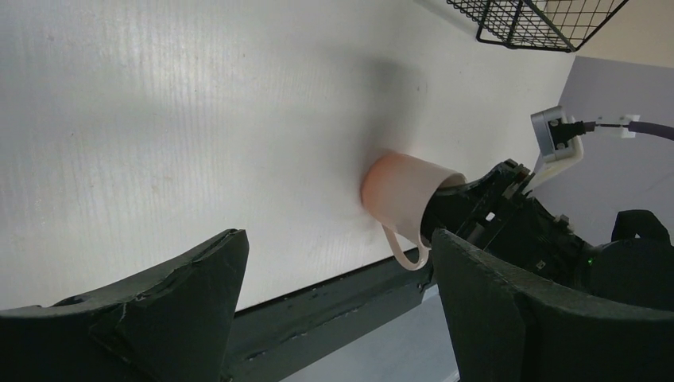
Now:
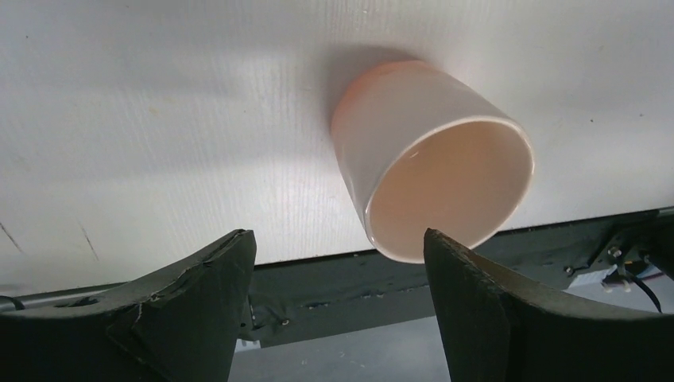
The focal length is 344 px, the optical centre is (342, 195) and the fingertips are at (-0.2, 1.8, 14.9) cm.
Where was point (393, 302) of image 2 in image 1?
[313, 339]
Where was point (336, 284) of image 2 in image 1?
[271, 329]
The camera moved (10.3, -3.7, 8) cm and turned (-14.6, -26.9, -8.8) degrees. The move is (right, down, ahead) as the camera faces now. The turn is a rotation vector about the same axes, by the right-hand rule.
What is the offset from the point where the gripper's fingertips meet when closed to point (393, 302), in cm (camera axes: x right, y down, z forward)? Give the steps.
Match in image 1: (313, 339)
Lens distortion: small
Corrected for the turn = (313, 339) rotated by (14.6, 26.9, 8.8) degrees = (462, 255)
Shift in x = 462 - 393 = 69 px
Pixels from centre = 462 - 342 = 120 px
Depth = (focal length × move right - pixels from centre × move ahead) / shift = (344 × 10.3 - 120 × 8) / 69 = (3543.2 - 960) / 69 = 2583.2 / 69 = 37.4 cm
Right of the camera = (x - centre x) × depth / focal length = (393 - 342) × 37.4 / 344 = 5.5 cm
Down from the camera = (y - centre y) × depth / focal length = (302 - 195) × 37.4 / 344 = 11.6 cm
From the fingertips = (right, down, depth) - fingertips = (5.5, 11.6, 37.4) - (-0.2, 1.8, 14.9) = (5.7, 9.8, 22.5) cm
Between the fingers? no
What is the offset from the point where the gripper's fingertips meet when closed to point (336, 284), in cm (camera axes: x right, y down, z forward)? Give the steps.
Match in image 1: (271, 329)
Lens distortion: small
Corrected for the turn = (271, 329) rotated by (14.6, 26.9, 8.8) degrees = (423, 235)
Shift in x = 423 - 336 = 87 px
Pixels from centre = 423 - 342 = 81 px
Depth = (focal length × move right - pixels from centre × move ahead) / shift = (344 × 10.3 - 81 × 8) / 87 = (3543.2 - 648) / 87 = 2895.2 / 87 = 33.3 cm
Right of the camera = (x - centre x) × depth / focal length = (336 - 342) × 33.3 / 344 = -0.6 cm
Down from the camera = (y - centre y) × depth / focal length = (284 - 195) × 33.3 / 344 = 8.6 cm
From the fingertips = (right, down, depth) - fingertips = (-0.6, 8.6, 33.3) - (-0.2, 1.8, 14.9) = (-0.4, 6.8, 18.4) cm
Between the fingers? no
